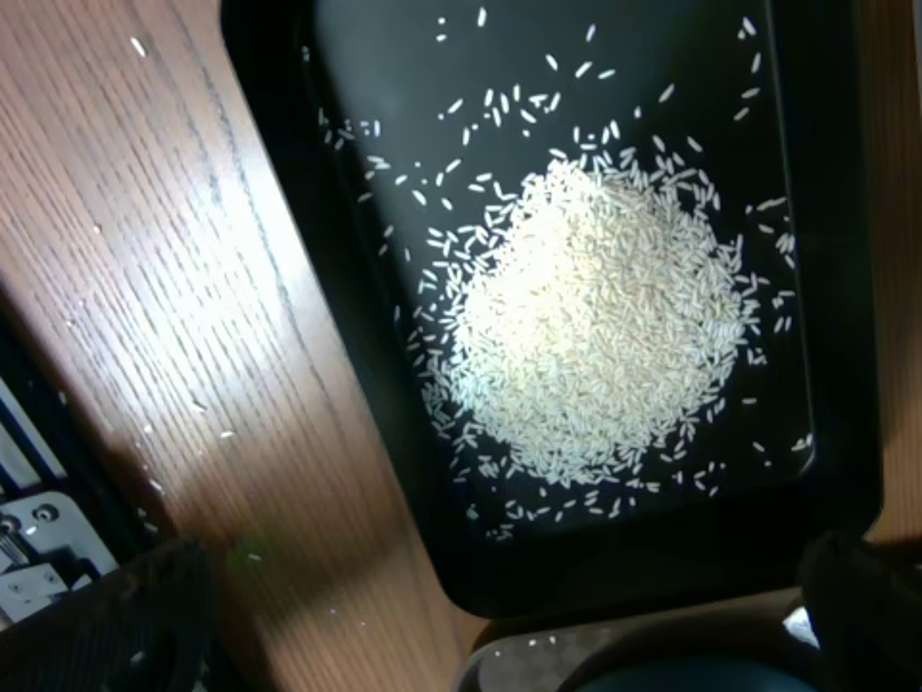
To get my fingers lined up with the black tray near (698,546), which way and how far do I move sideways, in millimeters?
91 millimeters to the right
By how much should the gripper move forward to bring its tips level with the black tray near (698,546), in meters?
Roughly 0.147 meters
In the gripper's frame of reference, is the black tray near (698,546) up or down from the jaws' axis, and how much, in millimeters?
137 millimeters down
